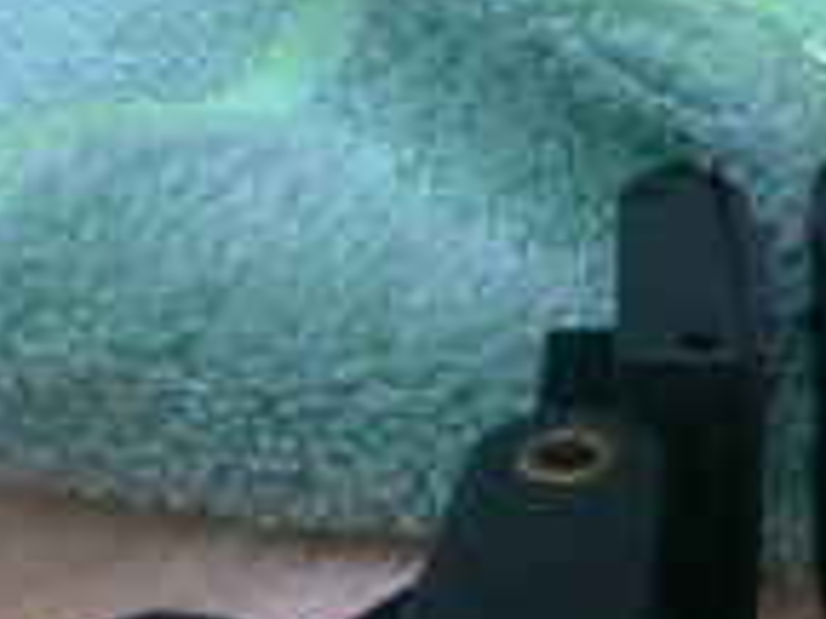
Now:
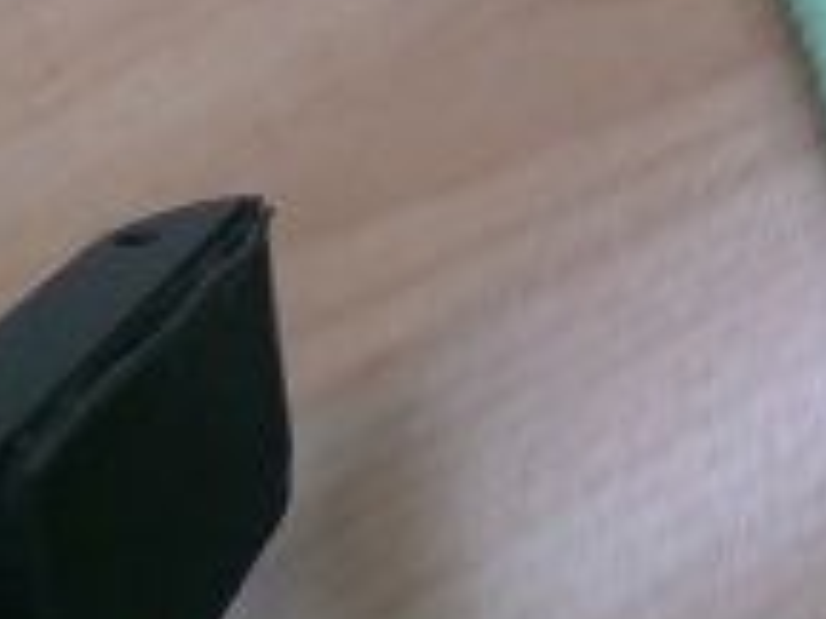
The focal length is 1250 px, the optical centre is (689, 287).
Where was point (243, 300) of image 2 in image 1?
on the gripper
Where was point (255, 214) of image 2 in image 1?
on the gripper
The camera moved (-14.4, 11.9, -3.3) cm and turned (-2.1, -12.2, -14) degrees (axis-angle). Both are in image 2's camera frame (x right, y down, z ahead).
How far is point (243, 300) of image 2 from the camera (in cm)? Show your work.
Match in image 1: it moves with the camera, so can't triangulate
Depth ~ 8.8 cm
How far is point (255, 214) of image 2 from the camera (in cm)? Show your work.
Match in image 1: it moves with the camera, so can't triangulate
Depth ~ 9.3 cm
